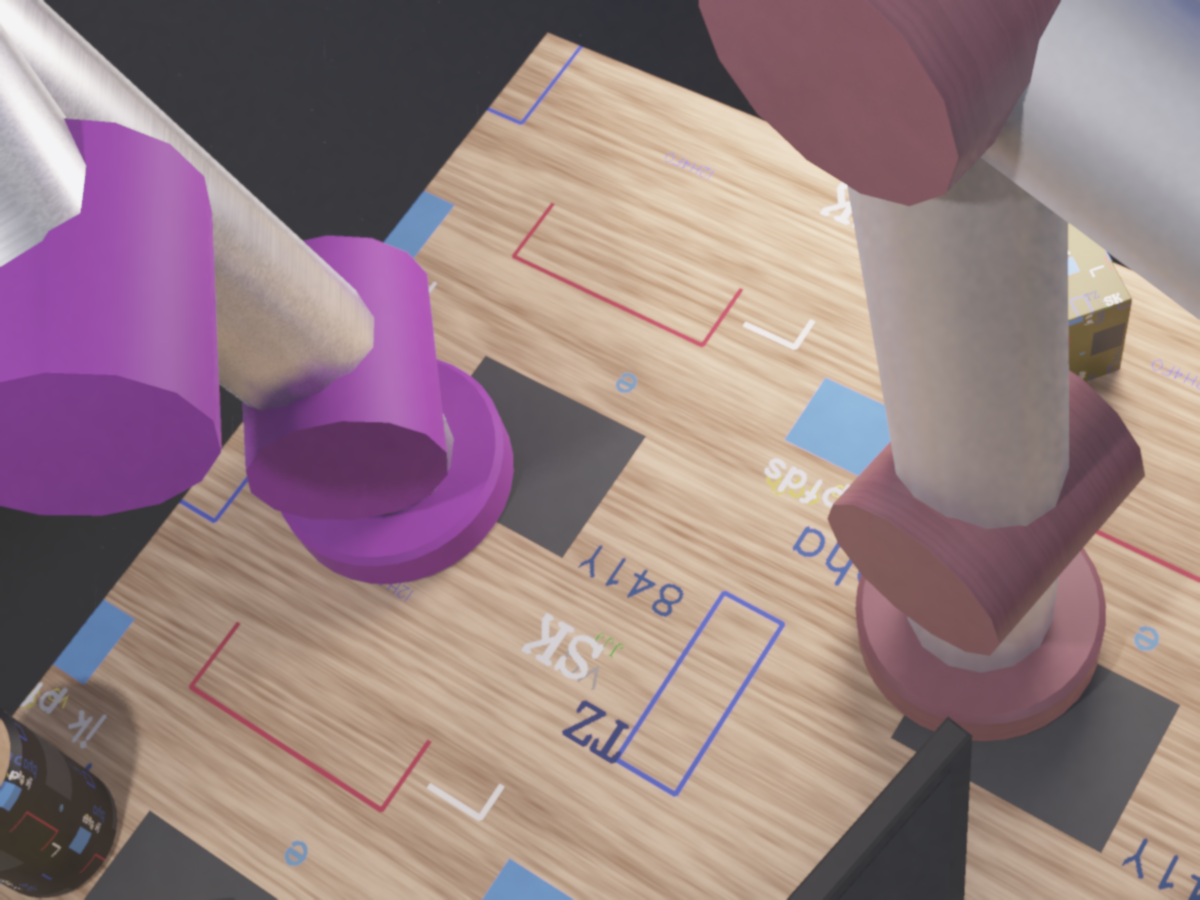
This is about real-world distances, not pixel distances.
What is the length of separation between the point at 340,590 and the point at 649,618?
190mm

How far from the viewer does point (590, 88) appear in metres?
1.19

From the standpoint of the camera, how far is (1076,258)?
97.5cm

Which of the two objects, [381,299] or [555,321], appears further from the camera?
[555,321]

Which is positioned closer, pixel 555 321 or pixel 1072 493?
pixel 1072 493

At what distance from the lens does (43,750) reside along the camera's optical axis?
92.4cm

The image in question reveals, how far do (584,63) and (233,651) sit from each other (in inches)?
18.47

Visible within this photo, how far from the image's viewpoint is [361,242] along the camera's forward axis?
95.3cm

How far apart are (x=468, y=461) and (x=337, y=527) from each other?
8.6 cm

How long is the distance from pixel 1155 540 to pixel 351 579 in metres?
0.47

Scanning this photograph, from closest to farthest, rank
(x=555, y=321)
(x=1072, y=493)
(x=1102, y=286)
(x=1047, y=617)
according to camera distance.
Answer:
(x=1072, y=493)
(x=1047, y=617)
(x=1102, y=286)
(x=555, y=321)

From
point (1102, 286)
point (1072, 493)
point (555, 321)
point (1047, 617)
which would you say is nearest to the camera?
point (1072, 493)

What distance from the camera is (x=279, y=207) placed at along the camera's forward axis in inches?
91.83

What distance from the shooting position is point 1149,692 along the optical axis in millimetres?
934

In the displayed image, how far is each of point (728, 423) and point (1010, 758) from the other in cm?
26.0

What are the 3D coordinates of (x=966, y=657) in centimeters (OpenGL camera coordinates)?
(19.0, -10.8, -90.6)

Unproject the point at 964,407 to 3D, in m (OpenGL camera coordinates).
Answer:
(0.143, 0.017, -0.685)

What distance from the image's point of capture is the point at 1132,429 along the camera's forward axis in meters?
1.01

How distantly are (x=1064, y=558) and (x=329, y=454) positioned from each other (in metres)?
0.38

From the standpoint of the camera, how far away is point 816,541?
3.308ft

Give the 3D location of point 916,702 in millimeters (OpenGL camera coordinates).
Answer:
(167, -133, -920)

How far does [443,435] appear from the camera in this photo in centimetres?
93.7
